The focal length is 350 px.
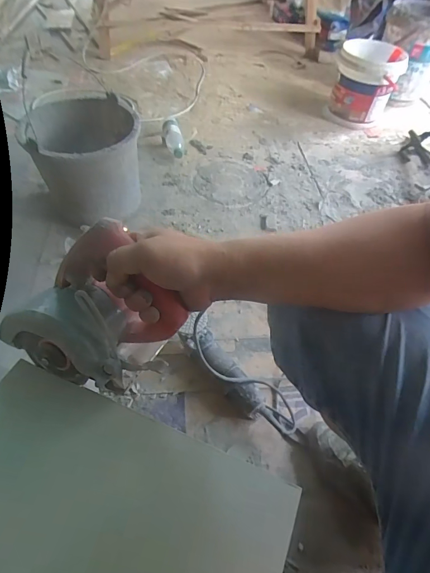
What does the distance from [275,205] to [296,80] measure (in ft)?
3.27

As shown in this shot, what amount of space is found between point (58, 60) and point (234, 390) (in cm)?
187.7

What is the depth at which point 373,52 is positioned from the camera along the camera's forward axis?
139.4cm

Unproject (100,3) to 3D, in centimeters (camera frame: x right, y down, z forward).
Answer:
(-51.2, -126.3, 157.8)

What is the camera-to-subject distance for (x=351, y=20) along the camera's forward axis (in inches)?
74.68

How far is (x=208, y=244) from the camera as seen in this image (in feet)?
1.11

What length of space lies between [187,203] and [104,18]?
1.18 m

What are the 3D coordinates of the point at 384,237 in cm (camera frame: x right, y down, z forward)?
(16.5, -4.8, 34.5)

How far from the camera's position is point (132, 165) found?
0.90 metres

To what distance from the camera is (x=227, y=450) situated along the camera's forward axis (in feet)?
2.26

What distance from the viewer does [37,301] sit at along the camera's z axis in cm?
35.8

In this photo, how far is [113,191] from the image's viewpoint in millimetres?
925

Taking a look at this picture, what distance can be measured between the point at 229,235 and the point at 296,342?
66.8 centimetres

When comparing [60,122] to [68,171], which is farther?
[60,122]

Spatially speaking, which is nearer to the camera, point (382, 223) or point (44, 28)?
point (382, 223)

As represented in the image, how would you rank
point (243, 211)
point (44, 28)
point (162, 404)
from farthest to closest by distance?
point (44, 28) > point (243, 211) > point (162, 404)

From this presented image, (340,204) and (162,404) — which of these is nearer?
(162,404)

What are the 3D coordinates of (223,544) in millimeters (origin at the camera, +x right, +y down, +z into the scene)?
(8, 248, 340)

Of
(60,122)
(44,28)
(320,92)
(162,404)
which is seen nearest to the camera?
(162,404)

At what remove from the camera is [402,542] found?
1.091 feet

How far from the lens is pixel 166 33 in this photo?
190.0 cm

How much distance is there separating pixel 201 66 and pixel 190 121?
0.56 m

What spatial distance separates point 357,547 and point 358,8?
8.001ft
